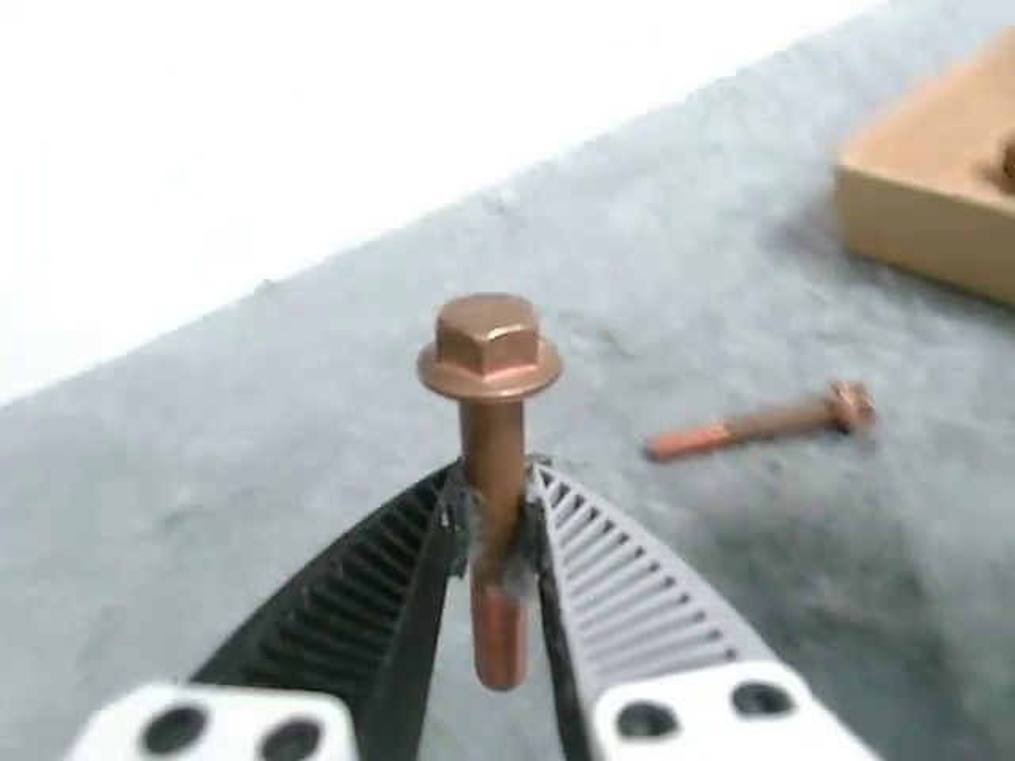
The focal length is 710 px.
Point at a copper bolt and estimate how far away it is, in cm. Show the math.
Position in the image: (847, 408)
Edges: (658, 435), (871, 403)
Span in the image = √((871 - 658)² + (435 - 403)²) = 215 px
Physical span ≈ 7.1 cm
Distance = focal length · physical span / span in the image = 710 · 7.1 / 215 = 23.4 cm
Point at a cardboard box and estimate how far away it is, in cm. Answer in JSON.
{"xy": [925, 197], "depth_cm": 25.8}
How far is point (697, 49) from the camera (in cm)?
45.7
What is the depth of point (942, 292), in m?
0.28
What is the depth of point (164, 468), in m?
0.34
